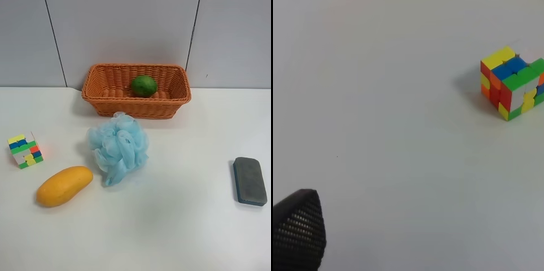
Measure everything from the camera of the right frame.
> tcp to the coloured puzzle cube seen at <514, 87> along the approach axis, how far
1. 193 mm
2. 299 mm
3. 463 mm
1
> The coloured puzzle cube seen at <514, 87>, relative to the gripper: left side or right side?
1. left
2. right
2
